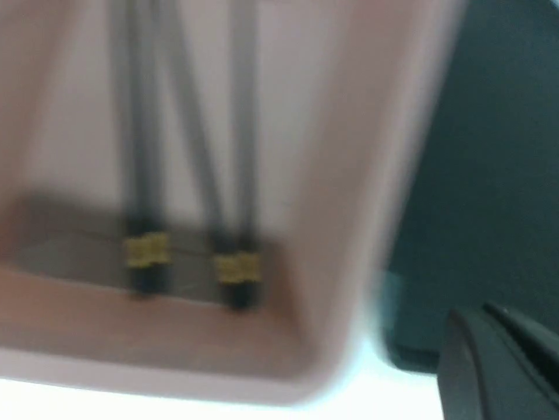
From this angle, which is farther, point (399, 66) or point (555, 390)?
point (399, 66)

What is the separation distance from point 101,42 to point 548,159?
342 millimetres

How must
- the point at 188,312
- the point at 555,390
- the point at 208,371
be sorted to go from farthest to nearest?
the point at 188,312, the point at 208,371, the point at 555,390

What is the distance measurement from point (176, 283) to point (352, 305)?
0.129 meters

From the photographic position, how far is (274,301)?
14.33 inches

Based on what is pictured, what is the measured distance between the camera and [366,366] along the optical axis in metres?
0.383

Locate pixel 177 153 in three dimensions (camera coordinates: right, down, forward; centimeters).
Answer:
(-6.9, -3.8, 35.5)

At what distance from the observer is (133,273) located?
0.346m

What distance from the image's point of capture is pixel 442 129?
39.6 cm

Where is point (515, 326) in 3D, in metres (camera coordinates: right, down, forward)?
(0.047, 0.023, 0.106)

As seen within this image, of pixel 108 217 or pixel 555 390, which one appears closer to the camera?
pixel 555 390

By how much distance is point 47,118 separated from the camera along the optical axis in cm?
33.4

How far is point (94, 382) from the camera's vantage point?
0.247 m

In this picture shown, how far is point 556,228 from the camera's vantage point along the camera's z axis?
0.420 m

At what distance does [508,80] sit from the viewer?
0.407 m

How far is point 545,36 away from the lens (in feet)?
1.361

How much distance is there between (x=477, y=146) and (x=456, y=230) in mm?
66

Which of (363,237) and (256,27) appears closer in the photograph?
(363,237)

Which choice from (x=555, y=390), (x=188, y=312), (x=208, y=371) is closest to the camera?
(x=555, y=390)

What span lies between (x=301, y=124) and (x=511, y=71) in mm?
171

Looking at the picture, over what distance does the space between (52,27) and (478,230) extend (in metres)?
0.327

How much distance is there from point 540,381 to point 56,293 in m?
0.291

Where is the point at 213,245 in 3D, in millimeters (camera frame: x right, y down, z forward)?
(-45, 25, 361)
